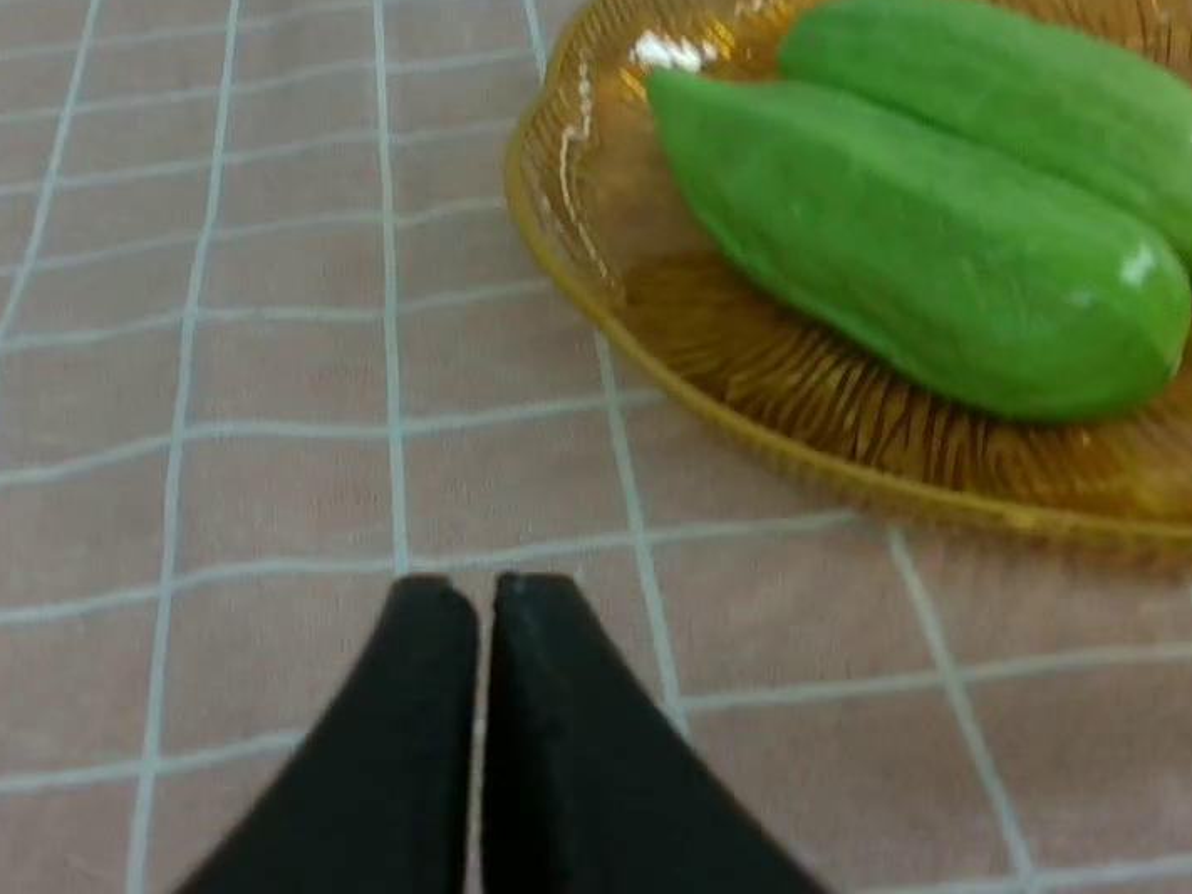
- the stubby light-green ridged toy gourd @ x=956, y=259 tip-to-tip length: 120 millimetres
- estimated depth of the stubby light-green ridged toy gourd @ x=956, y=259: 286 millimetres
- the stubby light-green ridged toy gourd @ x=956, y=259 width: 46 millimetres
